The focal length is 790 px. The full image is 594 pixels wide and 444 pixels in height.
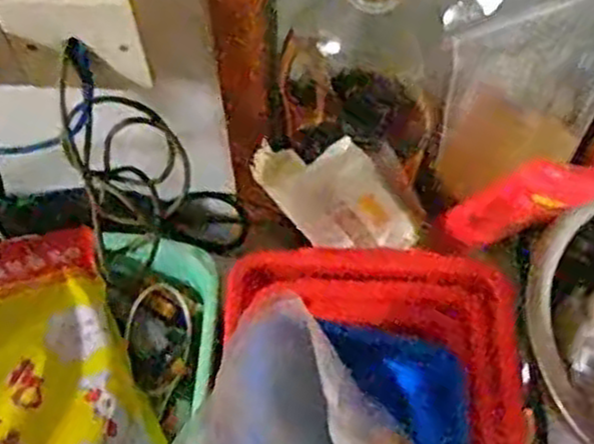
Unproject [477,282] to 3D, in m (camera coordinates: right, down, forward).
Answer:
(0.146, 0.049, 0.643)

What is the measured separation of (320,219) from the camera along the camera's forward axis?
0.621 m

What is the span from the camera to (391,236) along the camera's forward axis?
0.647 m

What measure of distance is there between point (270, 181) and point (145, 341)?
0.629 ft

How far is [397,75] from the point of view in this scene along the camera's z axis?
1.785 ft

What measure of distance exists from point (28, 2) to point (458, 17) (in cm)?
26.5

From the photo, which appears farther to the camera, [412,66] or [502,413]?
[502,413]

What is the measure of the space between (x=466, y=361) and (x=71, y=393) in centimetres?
31.3

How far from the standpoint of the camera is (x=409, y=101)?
0.553 m

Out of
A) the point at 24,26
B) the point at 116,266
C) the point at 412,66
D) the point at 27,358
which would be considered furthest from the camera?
the point at 116,266

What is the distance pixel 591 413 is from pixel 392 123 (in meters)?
0.269

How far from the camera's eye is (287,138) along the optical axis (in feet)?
1.898

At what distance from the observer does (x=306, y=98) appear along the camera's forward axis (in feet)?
1.846

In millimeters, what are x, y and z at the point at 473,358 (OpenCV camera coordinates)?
(141, 110, 635)

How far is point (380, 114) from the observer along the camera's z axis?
1.843 feet

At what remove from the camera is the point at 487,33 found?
1.712 ft

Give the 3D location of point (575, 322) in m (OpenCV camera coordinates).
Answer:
(0.214, 0.078, 0.612)

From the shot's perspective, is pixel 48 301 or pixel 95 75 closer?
pixel 95 75

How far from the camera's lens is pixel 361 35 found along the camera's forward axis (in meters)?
0.533

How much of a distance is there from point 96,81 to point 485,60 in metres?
0.263

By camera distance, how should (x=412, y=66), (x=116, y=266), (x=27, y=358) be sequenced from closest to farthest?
(x=412, y=66)
(x=27, y=358)
(x=116, y=266)

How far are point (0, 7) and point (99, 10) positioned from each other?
0.189ft
